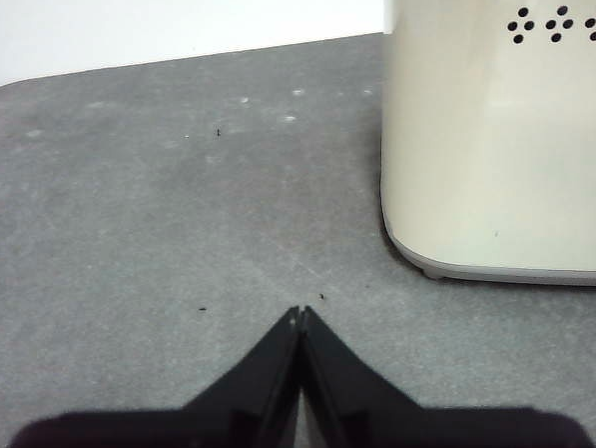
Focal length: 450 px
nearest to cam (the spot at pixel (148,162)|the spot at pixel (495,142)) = the spot at pixel (495,142)
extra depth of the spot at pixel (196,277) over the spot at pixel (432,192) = 67 millimeters
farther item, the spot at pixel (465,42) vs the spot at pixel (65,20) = the spot at pixel (65,20)
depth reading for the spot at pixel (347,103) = 488 millimeters
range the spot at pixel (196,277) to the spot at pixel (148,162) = 180 millimeters
